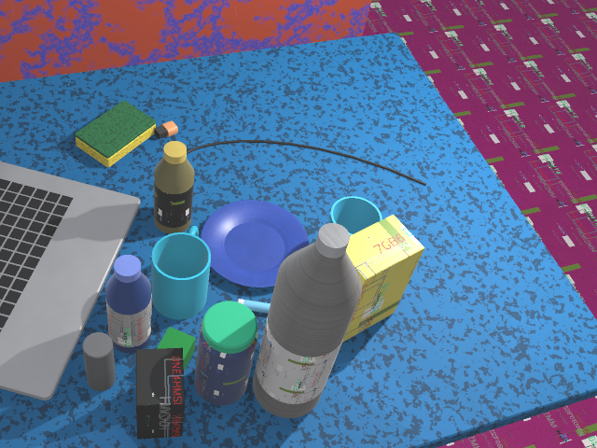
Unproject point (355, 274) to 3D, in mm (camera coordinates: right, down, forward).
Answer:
(58, 51, 752)

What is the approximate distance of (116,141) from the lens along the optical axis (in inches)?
44.16

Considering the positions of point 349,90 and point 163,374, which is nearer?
point 163,374

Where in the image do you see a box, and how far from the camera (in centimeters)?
[381, 270], 88.9 centimeters

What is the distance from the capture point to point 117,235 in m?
1.03

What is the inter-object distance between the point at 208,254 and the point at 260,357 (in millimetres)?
152

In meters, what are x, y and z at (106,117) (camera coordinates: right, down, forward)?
(-0.299, -0.166, 1.150)

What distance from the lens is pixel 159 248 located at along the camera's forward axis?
3.106 ft

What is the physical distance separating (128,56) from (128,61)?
0.037 feet

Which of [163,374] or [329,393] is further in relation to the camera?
[329,393]

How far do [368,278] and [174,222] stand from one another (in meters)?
0.31

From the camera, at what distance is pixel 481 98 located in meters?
2.73

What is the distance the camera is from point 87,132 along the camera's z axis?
1.12 meters

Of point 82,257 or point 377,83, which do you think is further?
point 377,83

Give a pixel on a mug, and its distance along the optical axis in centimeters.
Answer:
(180,263), 99.9 centimeters

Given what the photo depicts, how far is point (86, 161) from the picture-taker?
1122 millimetres

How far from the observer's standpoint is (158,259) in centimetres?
95.8

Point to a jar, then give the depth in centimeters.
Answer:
[225, 352], 80.8 centimeters

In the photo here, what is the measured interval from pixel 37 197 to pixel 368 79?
24.42 inches

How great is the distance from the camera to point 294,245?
1.07 m
